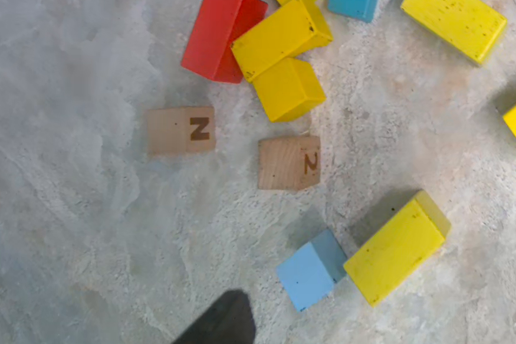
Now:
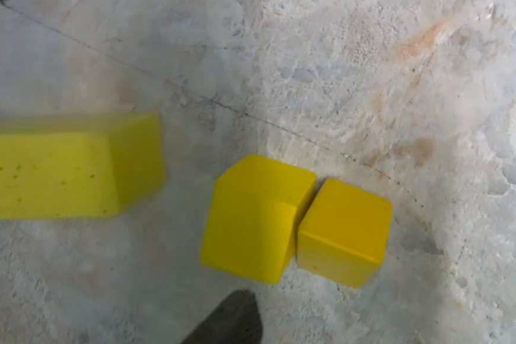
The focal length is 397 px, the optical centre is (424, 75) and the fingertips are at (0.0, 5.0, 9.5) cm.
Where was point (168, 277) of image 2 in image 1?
[438, 118]
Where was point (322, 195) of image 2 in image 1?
out of view
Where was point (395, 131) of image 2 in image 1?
out of view
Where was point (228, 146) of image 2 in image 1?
out of view
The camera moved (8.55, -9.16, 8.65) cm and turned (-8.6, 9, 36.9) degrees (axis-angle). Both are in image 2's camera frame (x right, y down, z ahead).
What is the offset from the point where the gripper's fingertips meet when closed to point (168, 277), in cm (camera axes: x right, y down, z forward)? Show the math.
In image 1: (438, 118)
Lens distortion: small
Corrected for the turn = (438, 118) rotated by (8.6, -9, -36.9) degrees = (384, 65)
Shift in x = 384 − 168 = 216 px
Pixels from centre = 384 − 424 = -40 px
Depth = (focal length × move right − pixels from centre × move ahead) / shift = (397 × 8.55 − (-40) × 8.65) / 216 = (3394.35 − (-346)) / 216 = 3740.35 / 216 = 17.3 cm
Right of the camera ≈ -11.2 cm
Down from the camera ≈ 8.2 cm
From the fingertips = (right, down, depth) − fingertips = (-11.2, 8.2, 17.3) − (0.0, 5.0, 9.5) = (-11.2, 3.2, 7.8) cm
If I closed now, would that point be between the fingertips? no
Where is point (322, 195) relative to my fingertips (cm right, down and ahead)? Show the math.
In image 1: out of view, so can't triangulate
Estimated depth ≈ 15.2 cm
Right of the camera ≈ -3.9 cm
Down from the camera ≈ 4.3 cm
From the fingertips = (right, down, depth) − fingertips = (-3.9, 4.3, 15.2) − (0.0, 5.0, 9.5) = (-3.9, -0.7, 5.7) cm
If I closed now, would that point be between the fingertips? no
